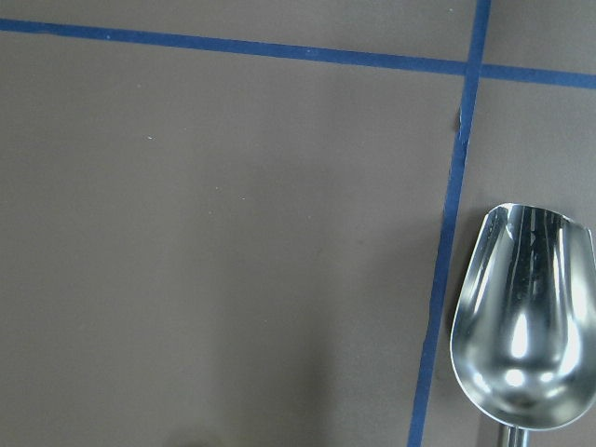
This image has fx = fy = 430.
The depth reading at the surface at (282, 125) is 33.3 cm.
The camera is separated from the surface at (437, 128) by 31.9 cm.
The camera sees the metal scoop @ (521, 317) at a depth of 30.1 cm.
